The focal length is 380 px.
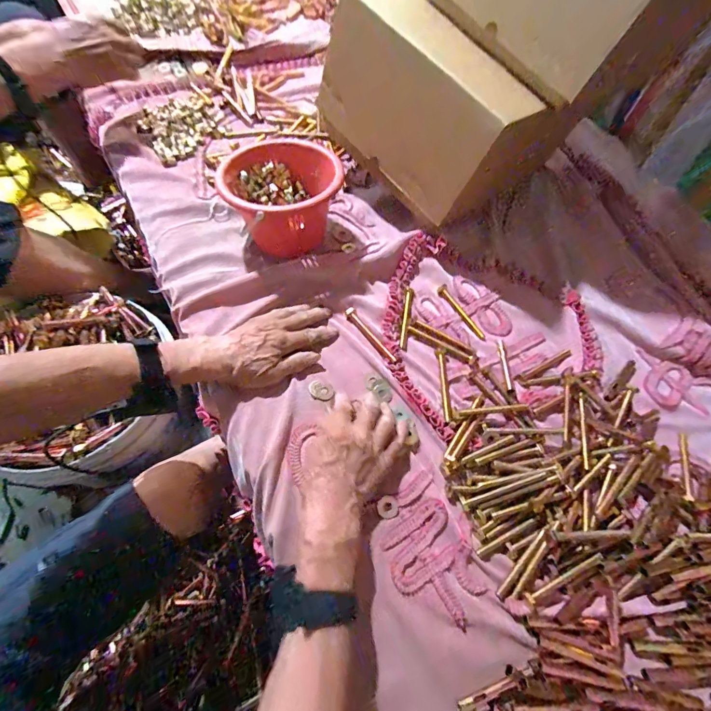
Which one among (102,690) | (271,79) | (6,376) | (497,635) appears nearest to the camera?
(6,376)

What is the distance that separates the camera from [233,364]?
463mm

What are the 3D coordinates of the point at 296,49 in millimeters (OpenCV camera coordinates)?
(-136, -705, 868)

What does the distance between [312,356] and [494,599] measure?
1.143ft

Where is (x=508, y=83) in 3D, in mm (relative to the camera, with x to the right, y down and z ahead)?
(273, -486, 672)

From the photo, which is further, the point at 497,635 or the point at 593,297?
the point at 593,297

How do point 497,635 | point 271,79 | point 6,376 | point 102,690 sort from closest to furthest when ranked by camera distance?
point 6,376
point 497,635
point 102,690
point 271,79

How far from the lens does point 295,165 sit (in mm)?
599

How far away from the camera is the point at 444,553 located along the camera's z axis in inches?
16.61

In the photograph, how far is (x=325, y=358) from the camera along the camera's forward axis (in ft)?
1.723

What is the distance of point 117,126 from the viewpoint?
702 mm

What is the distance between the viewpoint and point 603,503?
0.450 metres

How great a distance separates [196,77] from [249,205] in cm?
53.2

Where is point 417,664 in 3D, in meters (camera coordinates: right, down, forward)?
(0.062, 0.312, 0.380)

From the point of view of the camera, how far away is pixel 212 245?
1.945 feet

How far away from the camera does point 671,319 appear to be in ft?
1.929

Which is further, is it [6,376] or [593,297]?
[593,297]

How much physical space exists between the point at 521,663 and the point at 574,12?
1009 millimetres

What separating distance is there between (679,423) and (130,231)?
3.685ft

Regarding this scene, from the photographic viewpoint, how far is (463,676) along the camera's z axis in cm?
37.6

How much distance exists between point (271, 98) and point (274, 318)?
57.6 centimetres

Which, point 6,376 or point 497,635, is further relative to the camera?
point 497,635

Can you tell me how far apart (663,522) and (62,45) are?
105.6 cm
